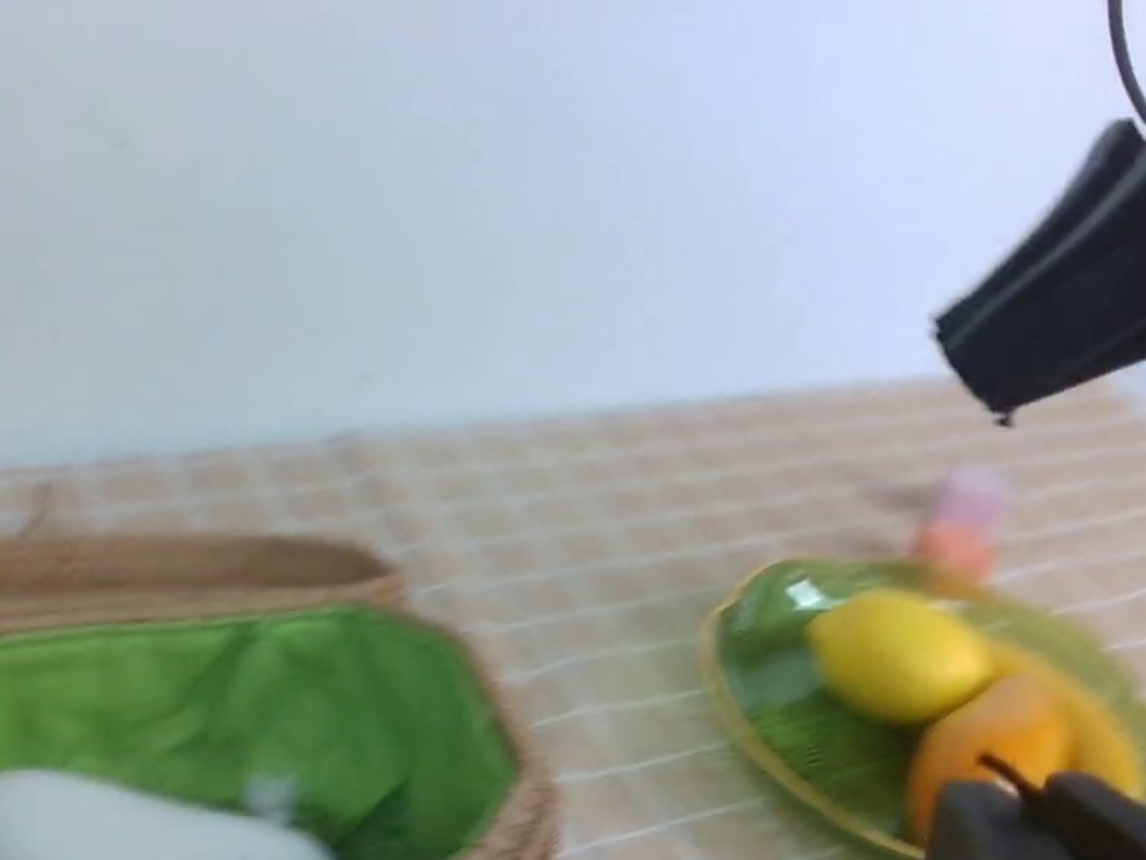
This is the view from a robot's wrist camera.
### Planning a pinch grasp on the lemon near (903,658): how wide is it? In mm, please.
72 millimetres

### Give me the range from the camera to the lemon near (903,658). In mm, please.
648 millimetres

